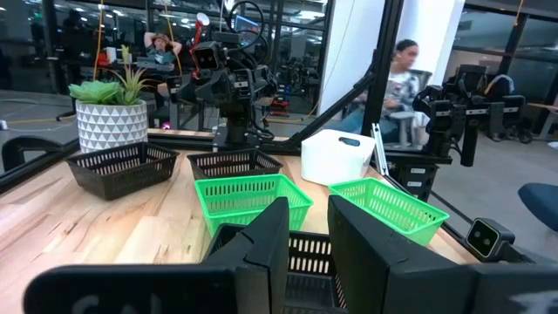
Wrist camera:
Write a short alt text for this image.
A robot gripper's view of a wooden work surface holding plastic baskets and a potted plant, with robot arms and people in the background.
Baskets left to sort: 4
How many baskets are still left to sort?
There are 4 baskets left to sort.
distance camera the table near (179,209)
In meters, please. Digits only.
0.45
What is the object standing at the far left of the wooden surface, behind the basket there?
It is a potted succulent-like plant in a white pot with a dark pattern.
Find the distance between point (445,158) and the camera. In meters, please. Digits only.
0.85
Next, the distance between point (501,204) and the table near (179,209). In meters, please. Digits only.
3.19
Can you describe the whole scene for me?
A dark gripper is in the foreground, over a light wooden surface with black and green plastic baskets, a white container and a potted plant. Black robotic equipment stands around the far side of the surface. Behind it is an indoor workspace with glass partitions and two people in view.
